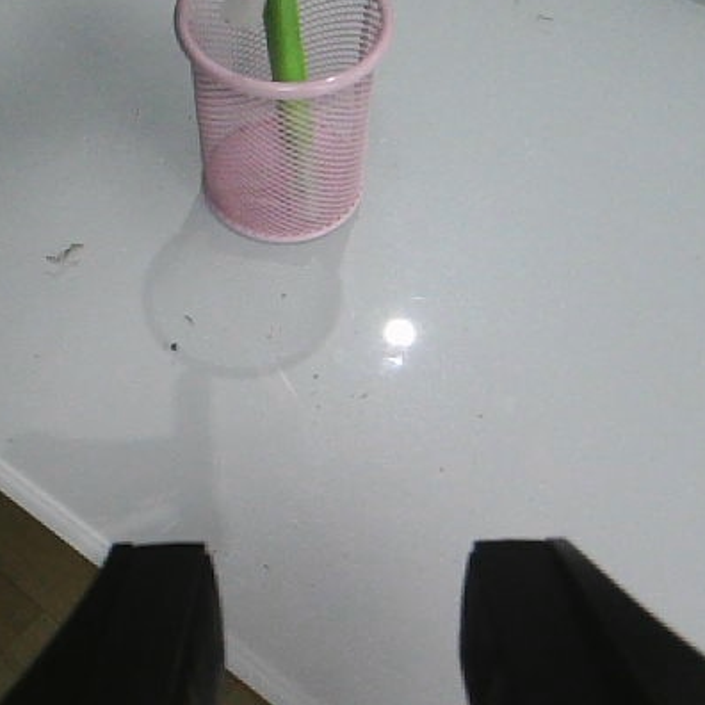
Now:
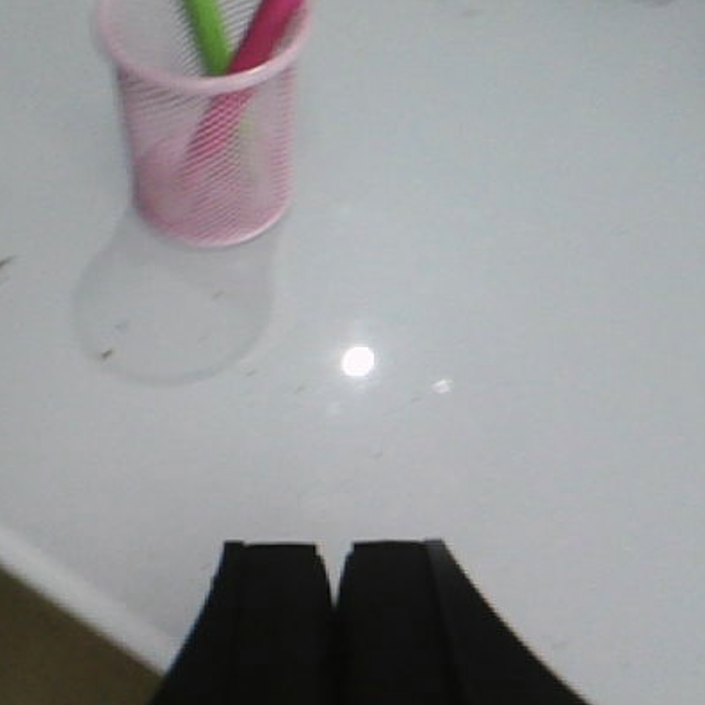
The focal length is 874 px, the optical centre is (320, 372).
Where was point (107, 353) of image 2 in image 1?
[173, 343]
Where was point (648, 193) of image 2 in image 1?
out of view
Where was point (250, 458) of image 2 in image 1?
[303, 456]
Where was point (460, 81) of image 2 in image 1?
[535, 83]
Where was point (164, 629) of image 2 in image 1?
hidden
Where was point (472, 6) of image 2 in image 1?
[553, 3]
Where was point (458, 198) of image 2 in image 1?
[524, 206]
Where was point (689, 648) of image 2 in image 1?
out of view
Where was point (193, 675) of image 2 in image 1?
on the gripper
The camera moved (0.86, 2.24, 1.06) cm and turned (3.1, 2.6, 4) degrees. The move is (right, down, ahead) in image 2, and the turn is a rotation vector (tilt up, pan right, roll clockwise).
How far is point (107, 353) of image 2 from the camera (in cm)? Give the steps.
In image 1: (173, 343)
Lens distortion: small
Without the rotation = (173, 343) rotated by (-3.1, -2.6, -4) degrees = (132, 402)
Disparity in y = 402 - 353 = 49 px
Pixels from centre = 402 - 372 = 30 px
Depth = (focal length * move down - pixels from centre * move ahead) / disparity = (874 * 2.24 - 30 * 1.06) / 49 = (1957.76 - 31.8) / 49 = 1925.96 / 49 = 39.3 cm
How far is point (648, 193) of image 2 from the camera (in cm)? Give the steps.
In image 1: out of view, so can't triangulate
Depth by eye ~ 46.3 cm
